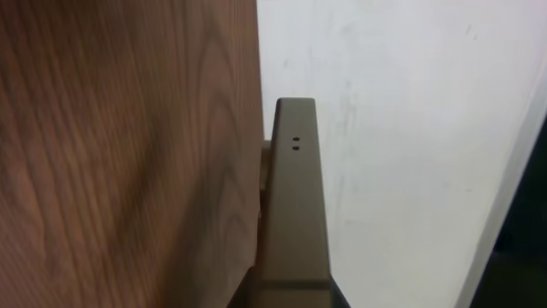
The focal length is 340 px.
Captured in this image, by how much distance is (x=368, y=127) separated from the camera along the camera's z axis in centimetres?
47.9

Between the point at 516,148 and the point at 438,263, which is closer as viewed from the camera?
the point at 516,148

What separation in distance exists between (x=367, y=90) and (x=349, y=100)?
0.095 ft

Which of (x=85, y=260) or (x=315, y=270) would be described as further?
(x=85, y=260)

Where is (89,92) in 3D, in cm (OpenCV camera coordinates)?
(-15.9, -5.3, 31.1)

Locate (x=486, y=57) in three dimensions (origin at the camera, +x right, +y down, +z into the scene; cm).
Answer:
(24.0, -10.9, 37.2)

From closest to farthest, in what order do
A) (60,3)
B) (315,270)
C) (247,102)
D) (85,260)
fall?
(315,270) < (60,3) < (85,260) < (247,102)

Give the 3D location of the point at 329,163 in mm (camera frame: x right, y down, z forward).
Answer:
(90, 15, 541)

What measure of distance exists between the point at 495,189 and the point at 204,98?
401 millimetres

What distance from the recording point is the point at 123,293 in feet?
1.32

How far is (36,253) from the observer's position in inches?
12.06

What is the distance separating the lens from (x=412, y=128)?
0.45 m

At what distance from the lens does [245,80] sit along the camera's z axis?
1.635 feet

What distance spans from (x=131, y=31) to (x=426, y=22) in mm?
312

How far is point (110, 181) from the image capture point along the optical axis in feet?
1.15

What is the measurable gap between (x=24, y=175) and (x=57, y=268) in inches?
3.86

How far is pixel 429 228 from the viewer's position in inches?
20.19

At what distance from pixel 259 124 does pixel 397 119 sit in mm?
215

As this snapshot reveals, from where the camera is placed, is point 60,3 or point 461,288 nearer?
point 60,3

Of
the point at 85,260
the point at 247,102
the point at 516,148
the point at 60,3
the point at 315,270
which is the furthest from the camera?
the point at 247,102

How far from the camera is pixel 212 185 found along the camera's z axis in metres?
0.49

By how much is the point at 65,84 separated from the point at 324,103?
31.3cm

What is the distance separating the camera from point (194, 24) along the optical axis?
0.39m
